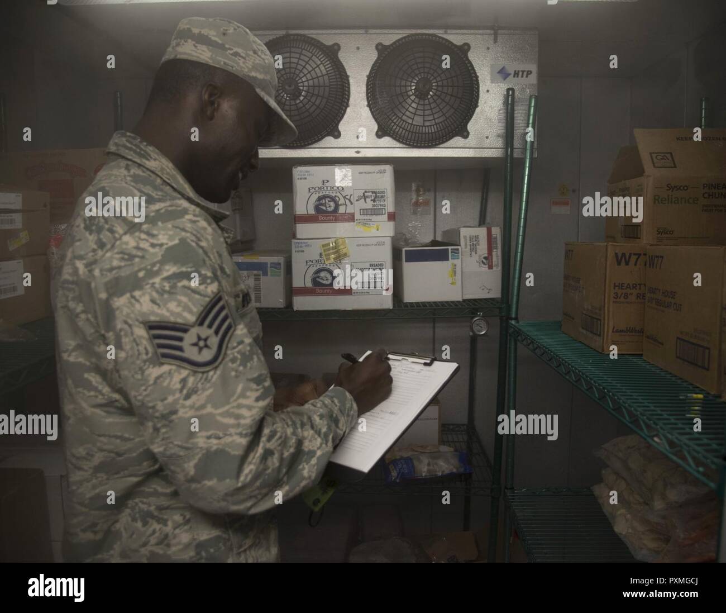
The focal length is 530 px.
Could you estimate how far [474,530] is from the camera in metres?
2.53

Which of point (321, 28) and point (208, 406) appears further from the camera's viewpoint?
point (321, 28)

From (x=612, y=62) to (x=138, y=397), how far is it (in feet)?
7.25

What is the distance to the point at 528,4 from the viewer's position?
65.3 inches

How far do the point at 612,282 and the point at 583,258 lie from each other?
0.18 metres

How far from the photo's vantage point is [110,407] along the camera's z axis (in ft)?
2.96

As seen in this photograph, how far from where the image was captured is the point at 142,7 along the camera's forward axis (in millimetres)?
1624

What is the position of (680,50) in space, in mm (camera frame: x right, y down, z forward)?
(1207, -972, 2020)

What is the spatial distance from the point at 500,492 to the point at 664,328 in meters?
1.06

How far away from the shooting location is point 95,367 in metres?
0.90

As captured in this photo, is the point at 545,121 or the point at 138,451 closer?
the point at 138,451

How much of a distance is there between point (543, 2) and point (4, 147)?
1884 mm

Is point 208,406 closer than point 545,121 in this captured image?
Yes

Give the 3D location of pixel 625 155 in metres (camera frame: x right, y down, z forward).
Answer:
(0.79, -0.45, 1.60)

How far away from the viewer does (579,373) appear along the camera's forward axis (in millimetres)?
1229

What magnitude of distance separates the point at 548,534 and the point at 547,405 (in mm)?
970

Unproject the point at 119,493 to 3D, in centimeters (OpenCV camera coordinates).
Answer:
(-43, 33, 95)

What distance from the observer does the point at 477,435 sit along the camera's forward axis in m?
2.43

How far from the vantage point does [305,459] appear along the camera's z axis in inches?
37.5

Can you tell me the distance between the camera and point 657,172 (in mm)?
1359

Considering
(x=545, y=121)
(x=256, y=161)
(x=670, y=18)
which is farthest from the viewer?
(x=545, y=121)

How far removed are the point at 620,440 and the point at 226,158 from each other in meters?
1.33

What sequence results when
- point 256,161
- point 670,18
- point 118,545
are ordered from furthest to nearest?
1. point 670,18
2. point 256,161
3. point 118,545
